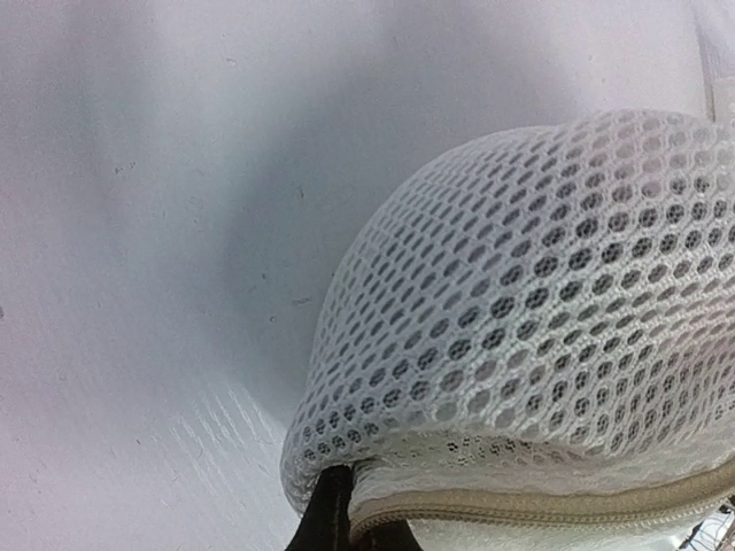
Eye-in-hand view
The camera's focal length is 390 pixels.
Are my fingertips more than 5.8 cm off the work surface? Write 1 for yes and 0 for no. 0
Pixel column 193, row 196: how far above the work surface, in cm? 0.0 cm
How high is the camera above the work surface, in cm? 12.2 cm
